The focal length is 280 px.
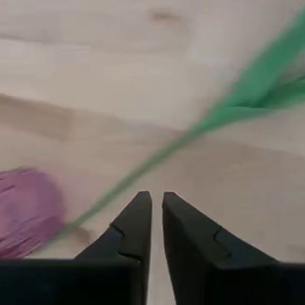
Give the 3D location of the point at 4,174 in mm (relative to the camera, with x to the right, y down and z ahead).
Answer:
(-125, 18, 222)

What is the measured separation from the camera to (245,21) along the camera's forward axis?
0.174 metres

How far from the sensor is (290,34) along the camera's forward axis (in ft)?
0.560

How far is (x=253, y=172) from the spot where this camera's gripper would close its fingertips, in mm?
102

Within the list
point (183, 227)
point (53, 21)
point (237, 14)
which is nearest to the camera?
point (183, 227)

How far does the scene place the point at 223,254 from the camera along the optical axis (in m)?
0.061

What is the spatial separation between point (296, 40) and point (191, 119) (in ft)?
0.253

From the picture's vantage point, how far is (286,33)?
17.1 centimetres

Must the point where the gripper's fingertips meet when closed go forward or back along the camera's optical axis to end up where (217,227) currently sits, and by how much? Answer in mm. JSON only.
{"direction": "back", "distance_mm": 34}

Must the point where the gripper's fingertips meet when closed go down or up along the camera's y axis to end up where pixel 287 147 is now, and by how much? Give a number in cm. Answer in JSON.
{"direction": "up", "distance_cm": 2.2}

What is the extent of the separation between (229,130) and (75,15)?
13.4 centimetres

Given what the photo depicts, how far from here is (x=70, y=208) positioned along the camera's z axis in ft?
0.718

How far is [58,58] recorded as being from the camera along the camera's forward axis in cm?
20.0

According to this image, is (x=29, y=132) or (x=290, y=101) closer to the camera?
(x=290, y=101)

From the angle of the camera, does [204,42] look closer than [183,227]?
No

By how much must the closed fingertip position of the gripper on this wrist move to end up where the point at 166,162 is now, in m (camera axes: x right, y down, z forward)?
(0.008, -0.011, 0.089)

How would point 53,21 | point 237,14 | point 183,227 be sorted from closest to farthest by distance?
point 183,227
point 237,14
point 53,21

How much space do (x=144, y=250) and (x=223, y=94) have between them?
0.143 meters

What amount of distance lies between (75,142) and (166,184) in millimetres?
76

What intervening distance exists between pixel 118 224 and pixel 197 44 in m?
0.145

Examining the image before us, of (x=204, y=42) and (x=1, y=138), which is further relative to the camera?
(x=1, y=138)

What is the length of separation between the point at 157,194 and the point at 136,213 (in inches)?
4.81

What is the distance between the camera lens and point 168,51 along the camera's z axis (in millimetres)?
185

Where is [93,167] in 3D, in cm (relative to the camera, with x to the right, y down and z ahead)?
(-4.6, 1.1, 20.9)

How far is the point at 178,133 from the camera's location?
19.3cm

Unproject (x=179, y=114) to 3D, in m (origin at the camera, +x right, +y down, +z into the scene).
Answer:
(0.018, -0.026, 0.191)

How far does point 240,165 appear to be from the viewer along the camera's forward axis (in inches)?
7.45
